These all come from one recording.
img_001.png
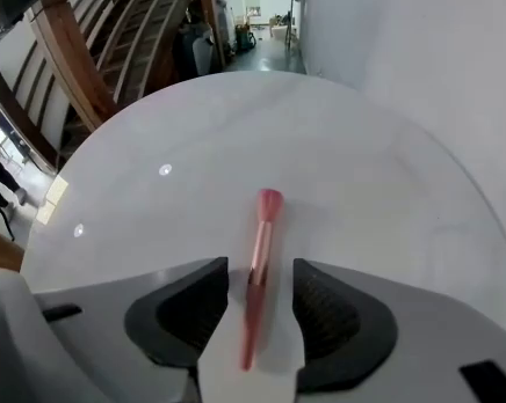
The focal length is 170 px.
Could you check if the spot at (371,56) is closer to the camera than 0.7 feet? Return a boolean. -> false
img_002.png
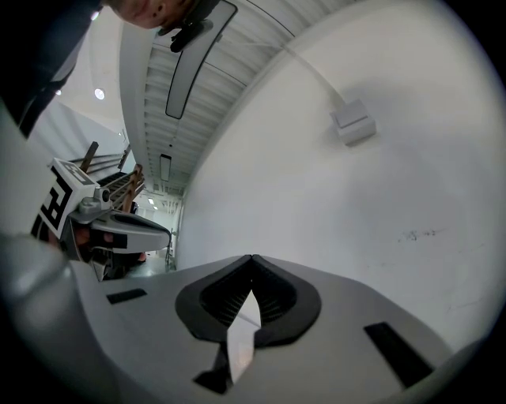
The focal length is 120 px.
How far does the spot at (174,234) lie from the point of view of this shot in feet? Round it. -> approximately 11 feet
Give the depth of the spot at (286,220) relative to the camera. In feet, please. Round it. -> approximately 1 foot
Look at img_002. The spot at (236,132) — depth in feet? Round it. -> approximately 3 feet
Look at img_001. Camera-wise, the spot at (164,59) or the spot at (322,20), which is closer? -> the spot at (322,20)
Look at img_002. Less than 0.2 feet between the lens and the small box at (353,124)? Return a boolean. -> false
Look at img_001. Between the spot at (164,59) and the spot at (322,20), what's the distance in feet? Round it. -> approximately 5 feet
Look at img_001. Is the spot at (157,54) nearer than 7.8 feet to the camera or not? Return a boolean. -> true
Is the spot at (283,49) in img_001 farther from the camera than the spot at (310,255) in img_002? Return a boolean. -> true
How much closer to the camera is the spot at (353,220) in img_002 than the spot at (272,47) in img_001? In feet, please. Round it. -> 8 feet
